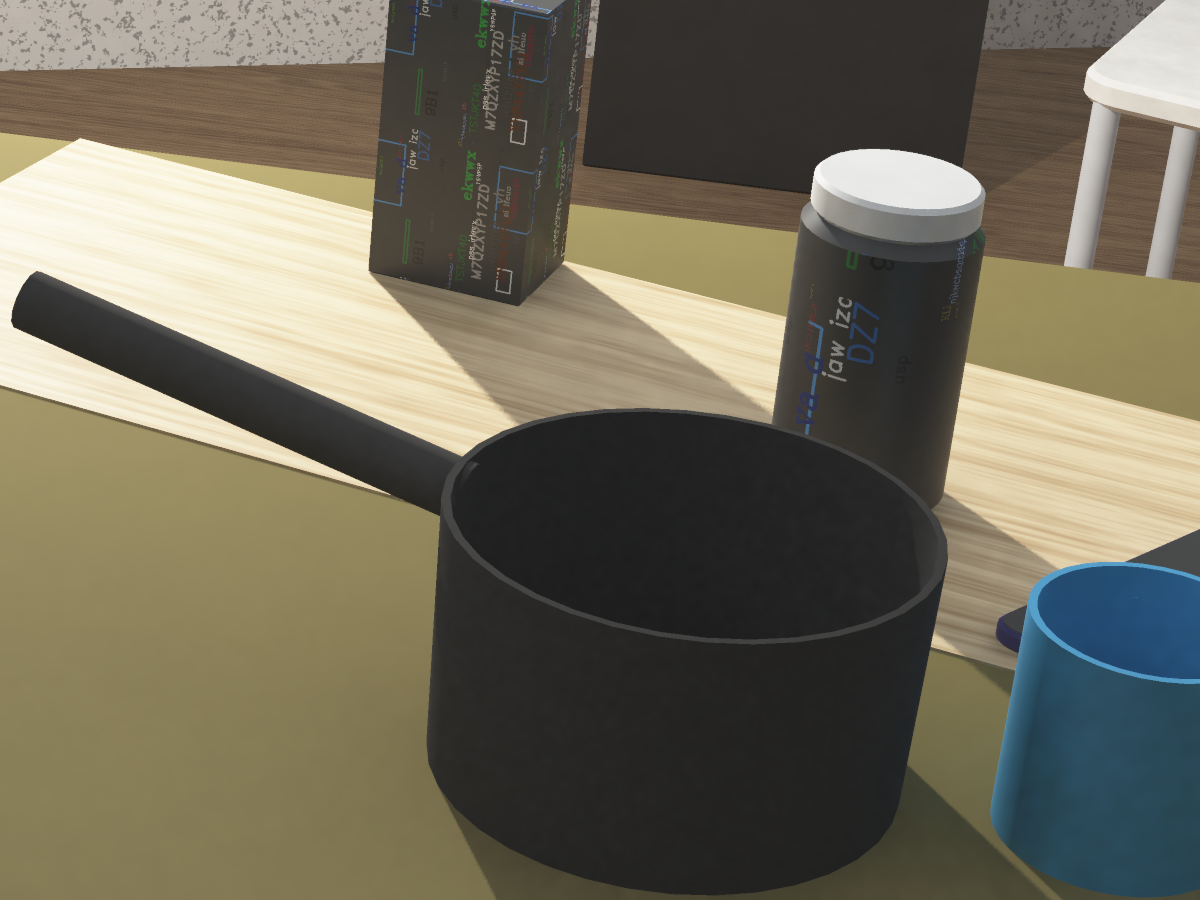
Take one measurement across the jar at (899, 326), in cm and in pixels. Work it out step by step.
Actual size ≈ 7.2 cm
Opposite edges: (788, 308), (968, 338)
Size in pixels = √((968 - 788)² + (338 - 308)²) = 182 px
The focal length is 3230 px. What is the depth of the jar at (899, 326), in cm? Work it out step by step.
Distance from the camera = focal length · actual size / size in pixels = 3230 · 7.2 / 182 = 127.8 cm
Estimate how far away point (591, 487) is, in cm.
115.7
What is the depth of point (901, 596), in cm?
112.0
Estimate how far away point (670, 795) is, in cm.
102.9
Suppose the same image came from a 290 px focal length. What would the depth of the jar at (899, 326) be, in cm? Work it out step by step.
Distance from the camera = focal length · actual size / size in pixels = 290 · 7.2 / 182 = 11.5 cm
